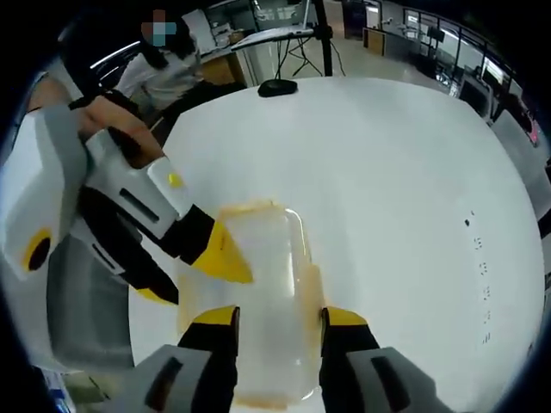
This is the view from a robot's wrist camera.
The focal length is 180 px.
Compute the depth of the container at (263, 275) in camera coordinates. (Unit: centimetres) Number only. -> 20.4
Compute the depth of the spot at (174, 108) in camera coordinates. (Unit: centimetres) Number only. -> 75.5
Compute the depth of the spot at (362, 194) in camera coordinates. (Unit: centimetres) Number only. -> 22.5
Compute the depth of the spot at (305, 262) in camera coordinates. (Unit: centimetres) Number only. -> 20.2
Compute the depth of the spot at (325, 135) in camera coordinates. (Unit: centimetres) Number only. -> 28.5
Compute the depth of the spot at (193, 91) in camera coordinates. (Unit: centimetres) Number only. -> 73.4
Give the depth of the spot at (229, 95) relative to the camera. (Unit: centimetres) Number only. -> 43.3
